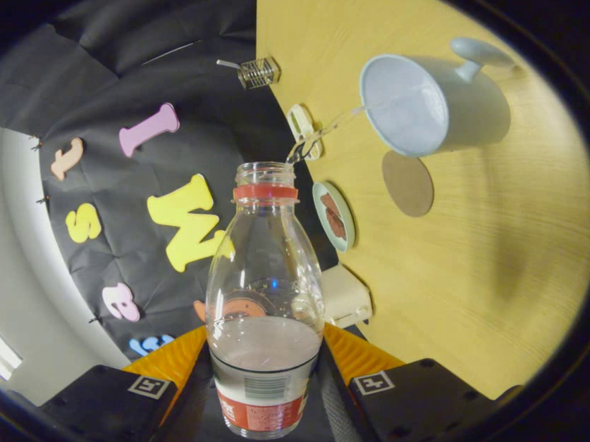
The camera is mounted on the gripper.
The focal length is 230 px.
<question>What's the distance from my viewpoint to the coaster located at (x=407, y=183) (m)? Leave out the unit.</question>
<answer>0.297</answer>
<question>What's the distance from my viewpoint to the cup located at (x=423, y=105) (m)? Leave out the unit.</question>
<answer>0.088</answer>
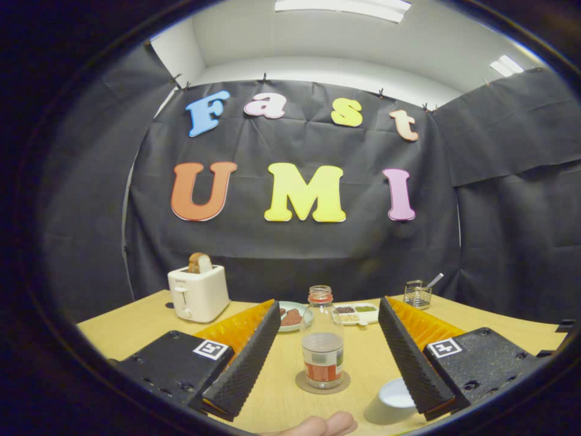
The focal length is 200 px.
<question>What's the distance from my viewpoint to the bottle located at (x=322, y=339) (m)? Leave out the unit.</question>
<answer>0.201</answer>
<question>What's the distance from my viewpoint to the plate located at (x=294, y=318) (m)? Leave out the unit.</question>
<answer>0.492</answer>
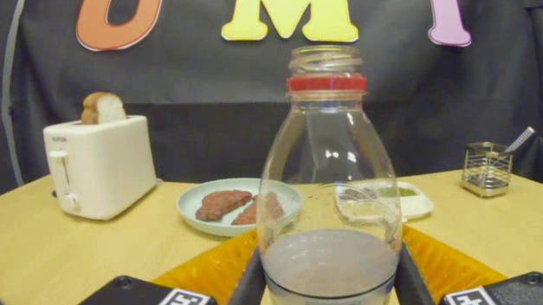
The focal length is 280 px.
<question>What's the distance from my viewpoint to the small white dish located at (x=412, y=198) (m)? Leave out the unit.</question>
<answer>0.430</answer>
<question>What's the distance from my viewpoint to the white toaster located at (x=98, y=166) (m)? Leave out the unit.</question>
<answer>0.357</answer>
